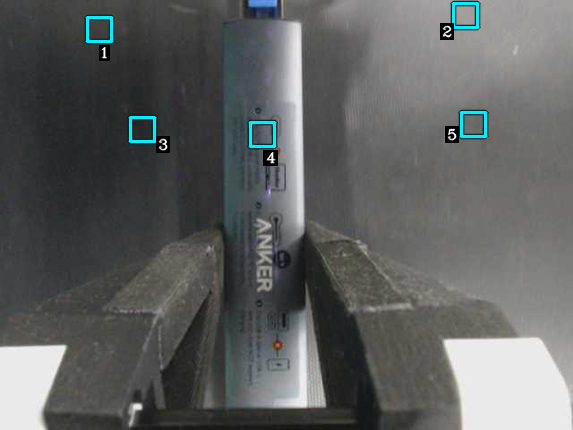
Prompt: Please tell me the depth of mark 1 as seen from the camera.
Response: The camera is 15.9 centimetres from mark 1.

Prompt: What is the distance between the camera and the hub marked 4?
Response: The depth is 14.9 centimetres.

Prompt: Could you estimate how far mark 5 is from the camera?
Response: It's 16.4 centimetres away.

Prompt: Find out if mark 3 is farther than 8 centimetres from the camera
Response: yes

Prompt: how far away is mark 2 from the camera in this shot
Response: I'd say 16.4 centimetres.

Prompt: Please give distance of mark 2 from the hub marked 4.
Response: Just about 7.0 centimetres.

